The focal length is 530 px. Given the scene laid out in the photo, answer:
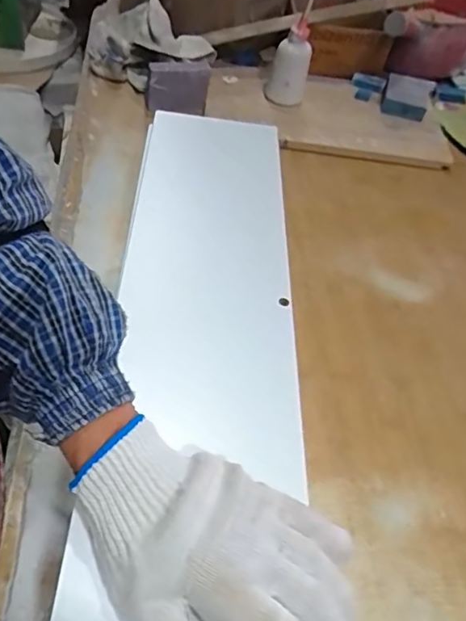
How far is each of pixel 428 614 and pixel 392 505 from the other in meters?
0.087

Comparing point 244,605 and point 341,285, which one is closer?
point 244,605

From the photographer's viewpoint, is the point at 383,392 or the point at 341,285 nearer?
the point at 383,392

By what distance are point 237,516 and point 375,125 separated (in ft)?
2.592

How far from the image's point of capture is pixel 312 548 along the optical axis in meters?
0.296

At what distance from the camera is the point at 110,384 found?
0.961 ft

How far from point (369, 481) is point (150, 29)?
0.786 meters

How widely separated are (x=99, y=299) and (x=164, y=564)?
144 mm

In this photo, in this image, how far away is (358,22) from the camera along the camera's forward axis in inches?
36.29

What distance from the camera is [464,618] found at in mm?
441

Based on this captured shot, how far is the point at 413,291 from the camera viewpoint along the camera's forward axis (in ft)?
2.226

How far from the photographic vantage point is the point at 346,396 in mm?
565

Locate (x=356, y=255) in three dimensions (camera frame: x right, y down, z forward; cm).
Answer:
(16.0, -7.3, 71.7)

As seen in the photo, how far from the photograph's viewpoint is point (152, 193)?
647 mm

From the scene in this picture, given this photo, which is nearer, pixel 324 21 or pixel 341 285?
pixel 341 285

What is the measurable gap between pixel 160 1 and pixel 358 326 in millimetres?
693

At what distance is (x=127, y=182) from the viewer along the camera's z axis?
0.711 m

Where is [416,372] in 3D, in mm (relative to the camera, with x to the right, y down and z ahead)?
(195, 67, 593)

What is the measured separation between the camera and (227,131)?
0.608 m

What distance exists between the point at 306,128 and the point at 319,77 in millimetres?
193

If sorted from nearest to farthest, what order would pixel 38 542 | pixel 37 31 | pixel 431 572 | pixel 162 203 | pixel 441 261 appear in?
pixel 38 542 < pixel 431 572 < pixel 162 203 < pixel 441 261 < pixel 37 31

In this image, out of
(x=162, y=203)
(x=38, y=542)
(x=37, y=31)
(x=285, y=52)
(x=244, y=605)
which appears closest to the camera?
(x=244, y=605)

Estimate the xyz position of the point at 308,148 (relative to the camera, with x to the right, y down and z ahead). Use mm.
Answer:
(118, -258, 854)
